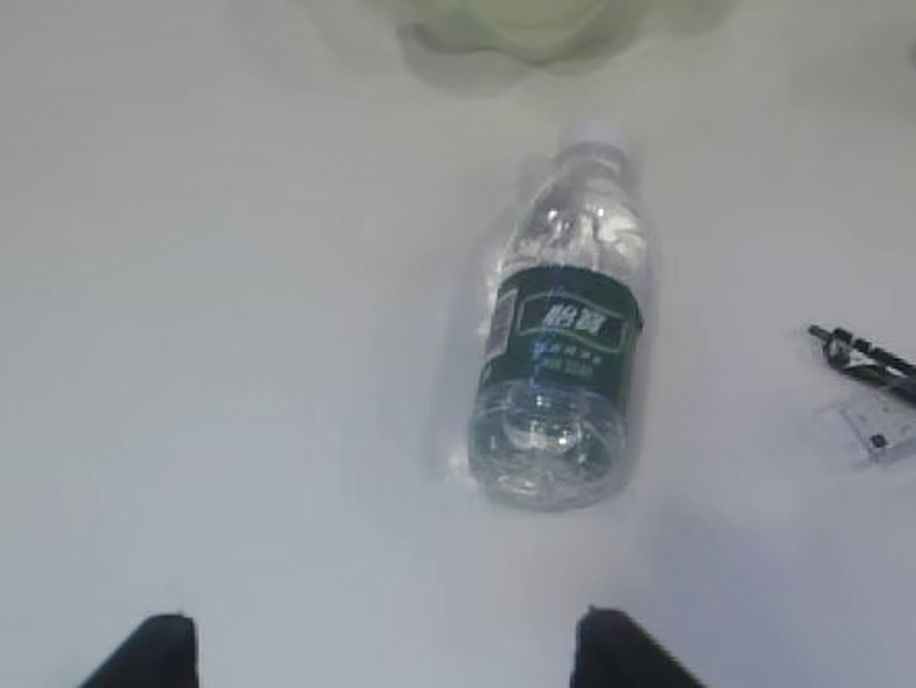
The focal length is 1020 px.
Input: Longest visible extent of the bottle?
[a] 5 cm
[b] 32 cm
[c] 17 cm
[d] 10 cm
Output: c
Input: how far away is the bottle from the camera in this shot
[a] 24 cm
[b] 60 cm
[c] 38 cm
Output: c
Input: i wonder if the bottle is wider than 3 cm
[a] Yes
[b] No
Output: a
